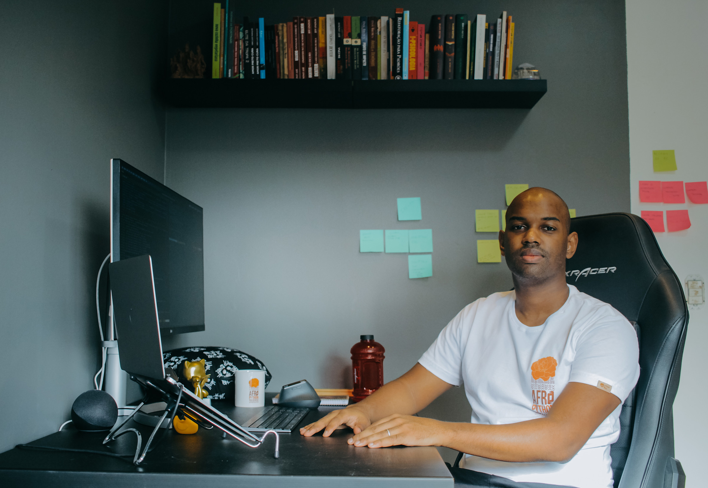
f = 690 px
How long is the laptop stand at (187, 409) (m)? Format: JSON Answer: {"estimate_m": 0.263}
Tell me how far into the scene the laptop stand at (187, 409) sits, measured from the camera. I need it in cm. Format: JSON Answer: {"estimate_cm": 130.2}
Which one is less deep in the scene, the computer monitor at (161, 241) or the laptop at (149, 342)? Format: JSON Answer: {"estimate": "laptop"}
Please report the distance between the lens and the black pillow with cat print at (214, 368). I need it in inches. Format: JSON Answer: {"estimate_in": 71.5}
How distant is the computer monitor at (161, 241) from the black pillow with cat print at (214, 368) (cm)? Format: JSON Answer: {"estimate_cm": 37.5}
